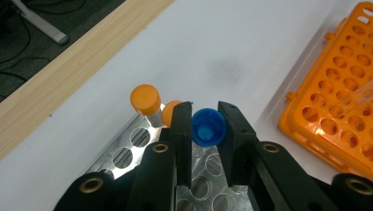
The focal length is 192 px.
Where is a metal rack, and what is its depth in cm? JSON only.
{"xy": [131, 147], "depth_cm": 17.5}
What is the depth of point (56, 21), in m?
1.248
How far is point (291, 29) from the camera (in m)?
0.323
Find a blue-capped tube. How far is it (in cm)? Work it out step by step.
Position in the image: (208, 128)
Edges: (208, 108), (208, 146)
Size in the image = 146 - 108 = 38 px
Actual size ≈ 1.8 cm
Depth = focal length × actual size / size in the image = 192 × 1.8 / 38 = 9.1 cm
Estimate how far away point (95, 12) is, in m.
1.276
